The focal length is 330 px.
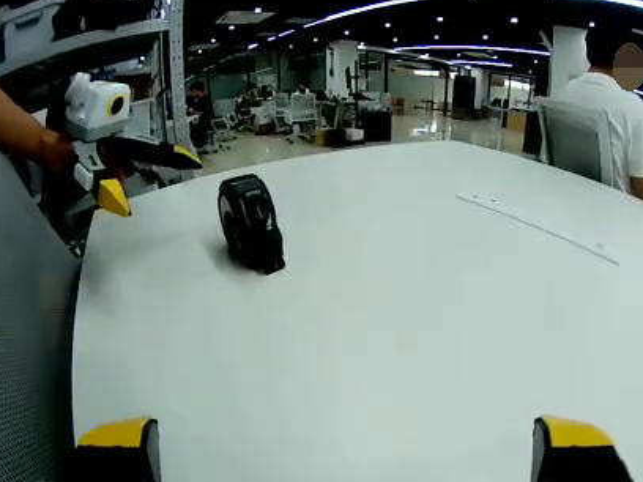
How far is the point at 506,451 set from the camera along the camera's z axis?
13.9 centimetres

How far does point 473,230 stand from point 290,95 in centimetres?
522.6

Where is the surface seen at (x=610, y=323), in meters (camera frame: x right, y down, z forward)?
(0.271, 0.073, 0.219)

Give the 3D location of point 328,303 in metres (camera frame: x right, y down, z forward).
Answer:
(0.006, 0.053, 0.281)

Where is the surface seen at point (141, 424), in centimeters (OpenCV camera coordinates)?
(-6.3, 6.0, 8.9)

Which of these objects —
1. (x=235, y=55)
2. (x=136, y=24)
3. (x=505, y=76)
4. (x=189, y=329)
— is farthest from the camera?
(x=235, y=55)

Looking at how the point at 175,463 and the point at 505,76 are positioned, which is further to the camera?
the point at 505,76

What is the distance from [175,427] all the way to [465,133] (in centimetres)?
539.7

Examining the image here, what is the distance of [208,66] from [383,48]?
325.1 centimetres

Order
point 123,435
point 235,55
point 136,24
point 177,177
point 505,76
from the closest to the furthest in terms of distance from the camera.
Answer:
point 123,435, point 136,24, point 177,177, point 505,76, point 235,55

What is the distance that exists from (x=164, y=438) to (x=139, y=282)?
20.8 cm

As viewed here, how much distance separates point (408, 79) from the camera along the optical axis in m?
5.318

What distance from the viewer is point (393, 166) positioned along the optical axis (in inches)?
28.24

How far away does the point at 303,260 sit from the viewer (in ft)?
1.146

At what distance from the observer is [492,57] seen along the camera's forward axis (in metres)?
4.914

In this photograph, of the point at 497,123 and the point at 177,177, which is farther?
the point at 497,123

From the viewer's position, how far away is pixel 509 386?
182mm

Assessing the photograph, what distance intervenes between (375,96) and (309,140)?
143.4 cm

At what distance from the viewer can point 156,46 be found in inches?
46.15

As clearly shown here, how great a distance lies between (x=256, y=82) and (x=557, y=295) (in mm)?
6363

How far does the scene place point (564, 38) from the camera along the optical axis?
11.204 ft

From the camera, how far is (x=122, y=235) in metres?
0.447

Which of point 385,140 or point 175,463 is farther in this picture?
point 385,140
